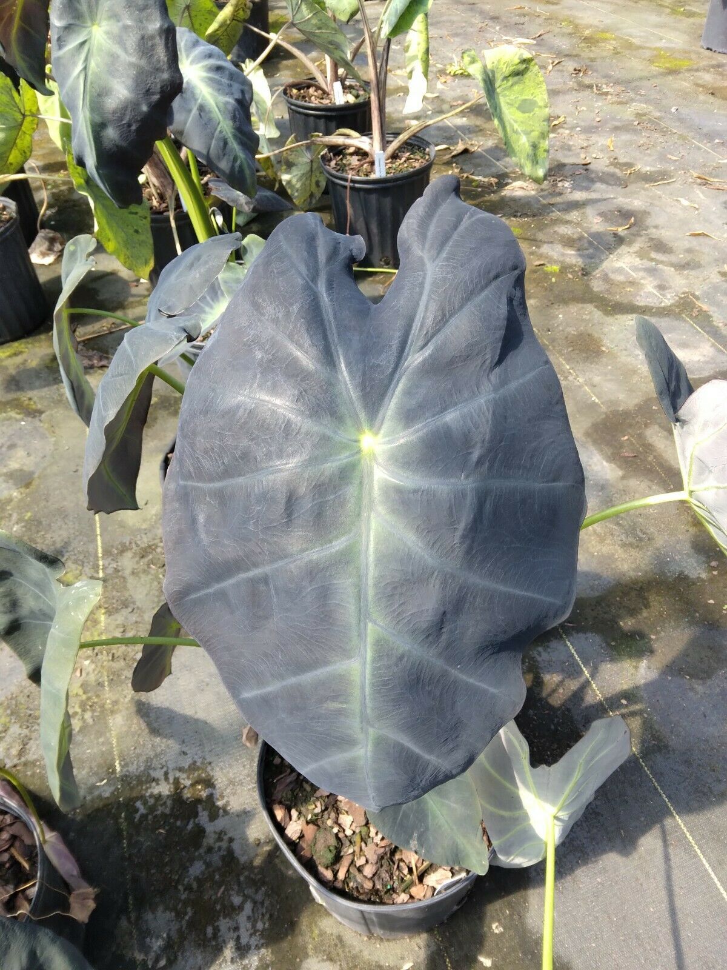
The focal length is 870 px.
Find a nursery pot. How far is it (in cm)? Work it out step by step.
Pixel: (371, 912)
Opposite edges: (258, 798), (432, 927)
Size in pixels = sqrt((432 - 258)^2 + (927 - 798)^2) = 217 px
Actual size: about 21.6 cm
Depth = focal length * actual size / size in pixels = 870 * 21.6 / 217 = 86.6 cm
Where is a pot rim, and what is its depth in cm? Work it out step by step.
Pixel: (325, 887)
Opposite edges: (259, 800), (421, 911)
Size in pixels = sqrt((421 - 259)^2 + (911 - 800)^2) = 196 px
Actual size: about 18.9 cm
Depth = focal length * actual size / size in pixels = 870 * 18.9 / 196 = 83.9 cm
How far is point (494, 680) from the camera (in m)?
0.581
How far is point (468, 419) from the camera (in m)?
0.585
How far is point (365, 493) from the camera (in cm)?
58.6
